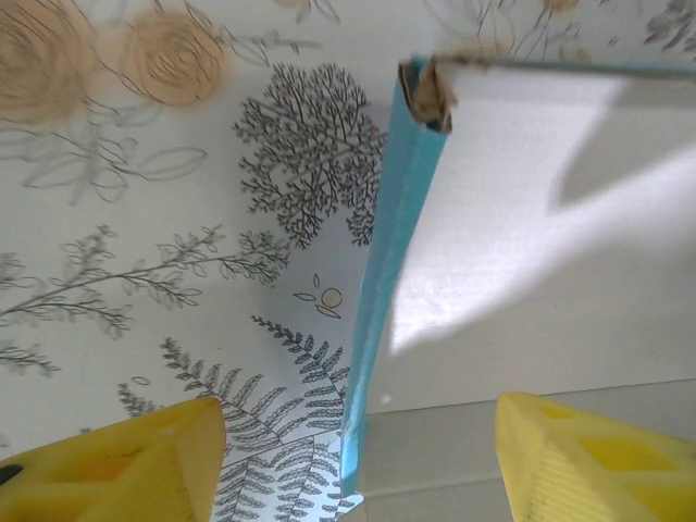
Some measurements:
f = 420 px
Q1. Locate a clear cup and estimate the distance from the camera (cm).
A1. This photo doesn't show any clear cup.

Q2. What's nearer the camera in this picture, the paper box @ 522,218 or the surface at 9,148?
A2. The surface at 9,148.

Q3. In this picture, how far from the camera is the surface at 30,224?
A3. About 12.1 cm.

